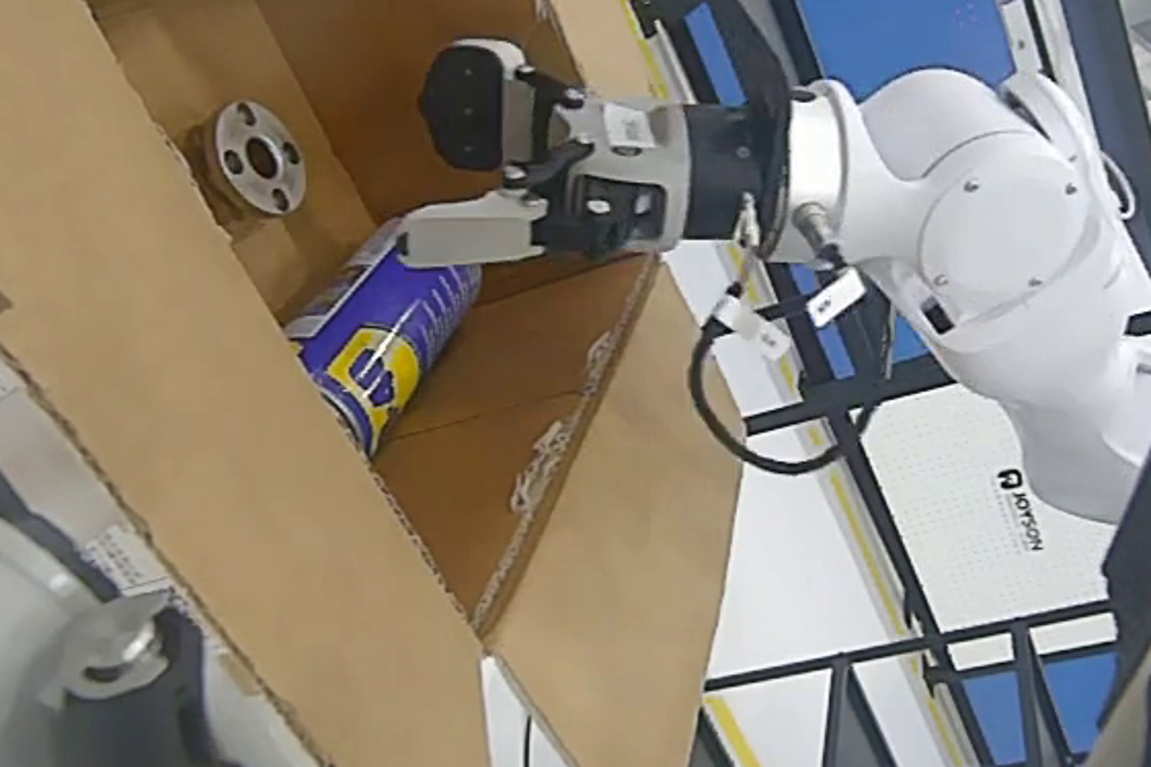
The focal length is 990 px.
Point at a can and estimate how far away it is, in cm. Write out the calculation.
Pixel: (370, 335)
Opposite edges: (320, 291), (430, 365)
Size in the image = sqrt((430 - 320)**2 + (365 - 291)**2) = 133 px
Actual size ~ 5.9 cm
Depth = focal length * actual size / size in the image = 990 * 5.9 / 133 = 43.9 cm
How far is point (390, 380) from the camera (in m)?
0.43
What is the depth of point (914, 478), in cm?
370.7
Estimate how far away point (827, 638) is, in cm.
321.4
